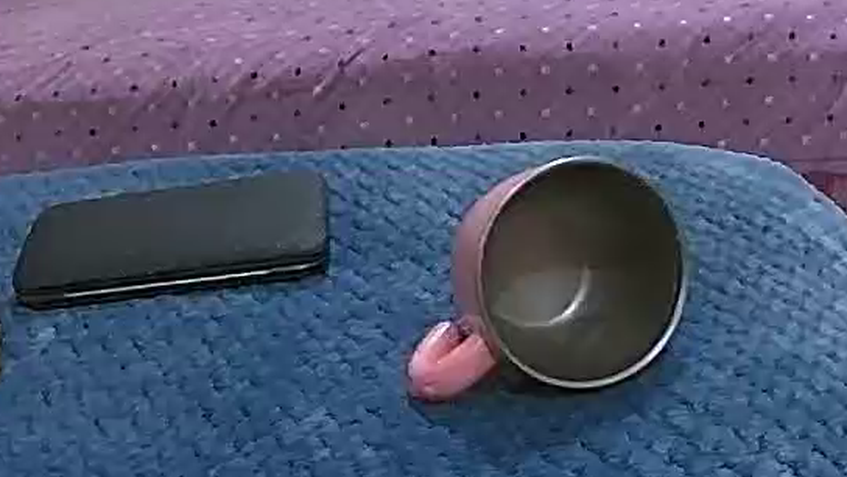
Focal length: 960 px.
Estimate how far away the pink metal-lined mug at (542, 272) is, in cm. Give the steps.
Physical size ≈ 7.5 cm
Edge pixels: (534, 167), (552, 386)
Apparent size = √((552 − 534)² + (386 − 167)²) = 220 px
Distance from the camera = focal length × physical size / apparent size = 960 × 7.5 / 220 = 32.7 cm
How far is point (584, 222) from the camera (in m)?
0.33
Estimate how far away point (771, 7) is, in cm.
99.9
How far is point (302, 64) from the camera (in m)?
1.05
